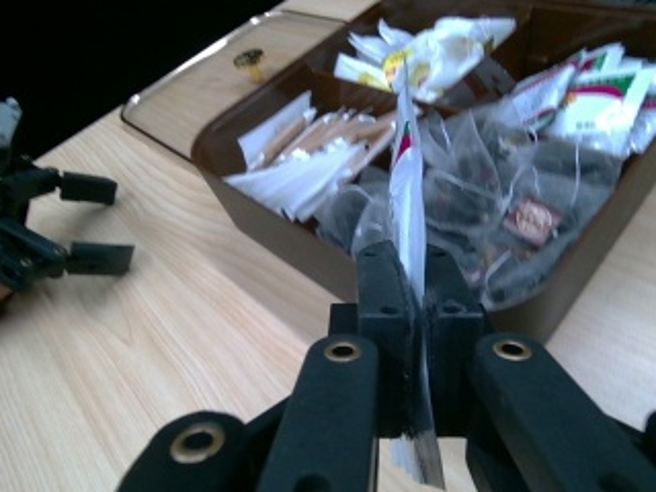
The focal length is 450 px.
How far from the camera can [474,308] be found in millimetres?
75

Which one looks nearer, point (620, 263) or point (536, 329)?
point (536, 329)

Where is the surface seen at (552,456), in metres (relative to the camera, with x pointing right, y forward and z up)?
(0.025, 0.048, -0.024)

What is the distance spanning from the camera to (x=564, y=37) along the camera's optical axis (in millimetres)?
310

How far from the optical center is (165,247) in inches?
13.79

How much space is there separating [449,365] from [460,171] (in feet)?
0.535

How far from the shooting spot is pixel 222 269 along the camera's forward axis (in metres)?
0.316

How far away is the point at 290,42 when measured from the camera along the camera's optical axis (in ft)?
1.708

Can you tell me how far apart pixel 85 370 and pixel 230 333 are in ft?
0.325

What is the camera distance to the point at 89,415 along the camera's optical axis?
27.2 centimetres

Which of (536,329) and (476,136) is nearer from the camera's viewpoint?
(536,329)

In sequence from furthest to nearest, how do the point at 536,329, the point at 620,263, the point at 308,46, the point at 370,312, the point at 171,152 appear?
the point at 308,46
the point at 171,152
the point at 620,263
the point at 536,329
the point at 370,312

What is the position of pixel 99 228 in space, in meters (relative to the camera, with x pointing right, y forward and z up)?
(-0.191, 0.390, 0.015)

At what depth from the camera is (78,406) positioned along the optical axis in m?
0.278

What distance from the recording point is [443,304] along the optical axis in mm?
78

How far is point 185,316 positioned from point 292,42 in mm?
362

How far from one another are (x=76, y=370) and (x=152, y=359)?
0.054 meters

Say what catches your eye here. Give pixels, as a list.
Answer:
- single sachet (406, 193)
